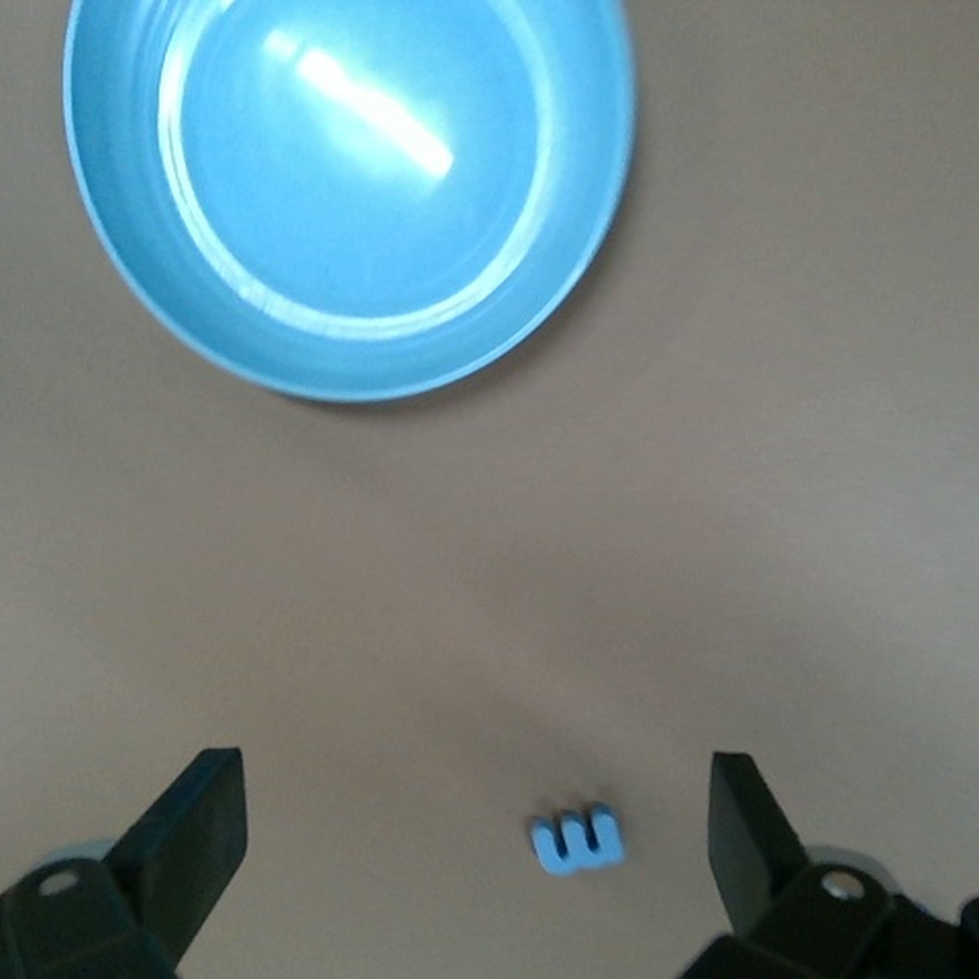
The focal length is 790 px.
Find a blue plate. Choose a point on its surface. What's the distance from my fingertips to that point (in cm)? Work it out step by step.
Where the fingertips would meet: at (476, 797), depth ≈ 16.4 cm
Blue plate: at (349, 192), depth ≈ 29.8 cm
Ahead = object depth − fingertip depth = 29.8 − 16.4 = 13.4 cm
Right of the fingertips ≈ -5.6 cm
Down from the fingertips ≈ -17.8 cm
Straight-line distance = √(ahead² + right² + down²) = √(13.4² + (-5.6)² + (-17.8)²) = 23.0 cm
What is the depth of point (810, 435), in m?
0.31
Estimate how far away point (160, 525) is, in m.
0.33
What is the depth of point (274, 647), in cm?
33.6
